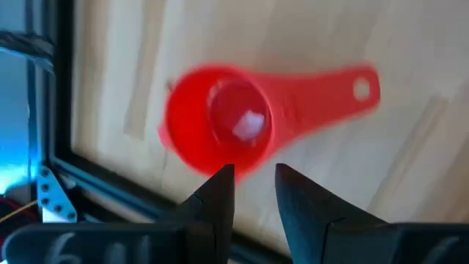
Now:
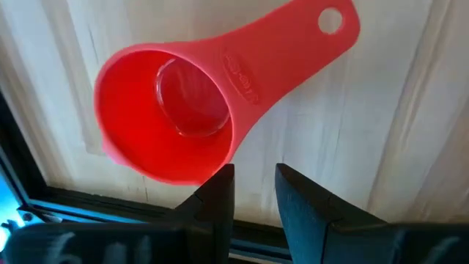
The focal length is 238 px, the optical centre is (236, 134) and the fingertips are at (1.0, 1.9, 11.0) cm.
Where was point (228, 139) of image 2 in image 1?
[258, 149]
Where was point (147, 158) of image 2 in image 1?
[189, 150]
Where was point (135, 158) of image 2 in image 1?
[181, 147]
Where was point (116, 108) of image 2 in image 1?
[181, 103]
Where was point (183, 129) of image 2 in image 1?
[218, 134]
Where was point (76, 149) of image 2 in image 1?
[114, 127]
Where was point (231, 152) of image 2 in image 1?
[262, 160]
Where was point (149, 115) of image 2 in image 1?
[198, 116]
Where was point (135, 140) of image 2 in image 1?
[184, 132]
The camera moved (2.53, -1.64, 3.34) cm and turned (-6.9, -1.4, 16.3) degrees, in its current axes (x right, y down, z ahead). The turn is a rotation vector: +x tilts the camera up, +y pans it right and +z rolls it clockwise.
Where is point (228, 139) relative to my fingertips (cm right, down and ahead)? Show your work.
In image 1: (258, 149)
Lens distortion: small
Corrected for the turn = (258, 149) rotated by (6.9, 1.4, -16.3) degrees = (263, 113)
Parallax in x = 263 - 228 = 35 px
Pixels from centre = 263 - 236 = 27 px
Depth = (focal length * move right - pixels from centre * move ahead) / parallax = (238 * 2.53 - 27 * 3.34) / 35 = (602.14 - 90.18) / 35 = 511.96 / 35 = 14.6 cm
Right of the camera = (x - centre x) * depth / focal length = (228 - 236) * 14.6 / 238 = -0.5 cm
Down from the camera = (y - centre y) * depth / focal length = (139 - 134) * 14.6 / 238 = 0.3 cm
From the fingertips = (right, down, depth) - fingertips = (-0.5, 0.3, 14.6) - (1.0, 1.9, 11.0) = (-1.5, -1.6, 3.6) cm
Between the fingers? no
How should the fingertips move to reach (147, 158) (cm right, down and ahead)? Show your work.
In image 1: (189, 150)
Lens distortion: small
Corrected for the turn = (189, 150) rotated by (6.9, 1.4, -16.3) degrees = (197, 133)
Parallax in x = 197 - 147 = 50 px
Pixels from centre = 197 - 236 = -39 px
Depth = (focal length * move right - pixels from centre * move ahead) / parallax = (238 * 2.53 - (-39) * 3.34) / 50 = (602.14 - (-130.26)) / 50 = 732.4 / 50 = 14.6 cm
Right of the camera = (x - centre x) * depth / focal length = (147 - 236) * 14.6 / 238 = -5.5 cm
Down from the camera = (y - centre y) * depth / focal length = (158 - 134) * 14.6 / 238 = 1.5 cm
From the fingertips = (right, down, depth) - fingertips = (-5.5, 1.5, 14.6) - (1.0, 1.9, 11.0) = (-6.5, -0.4, 3.6) cm
Between the fingers? no
